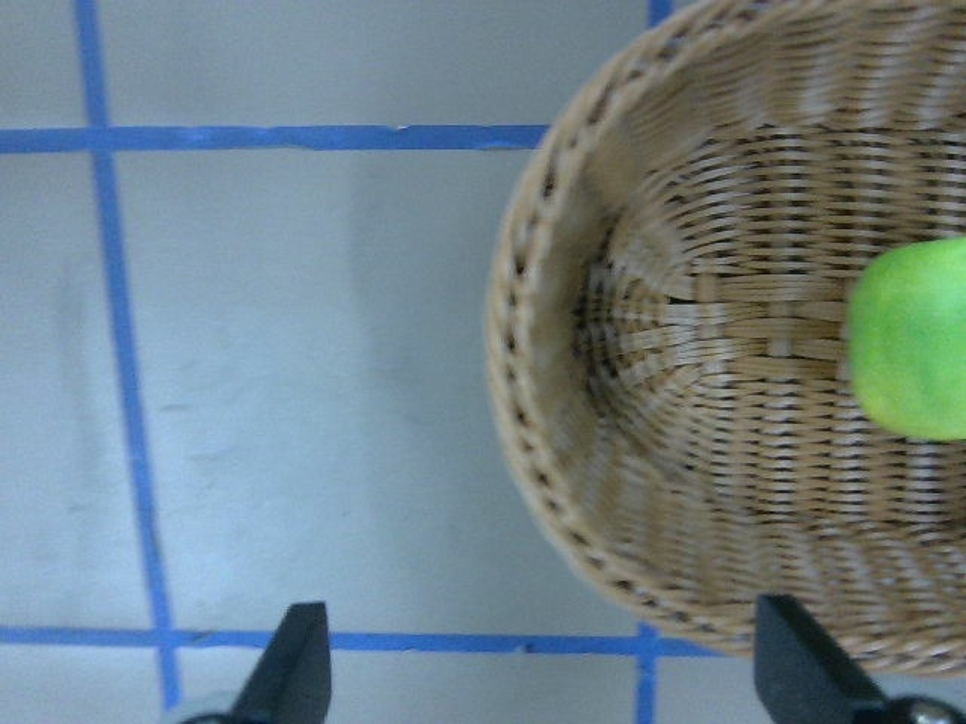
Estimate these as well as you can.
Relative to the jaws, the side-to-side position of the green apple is 137mm to the right.
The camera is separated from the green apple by 247mm.
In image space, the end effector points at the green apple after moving up.
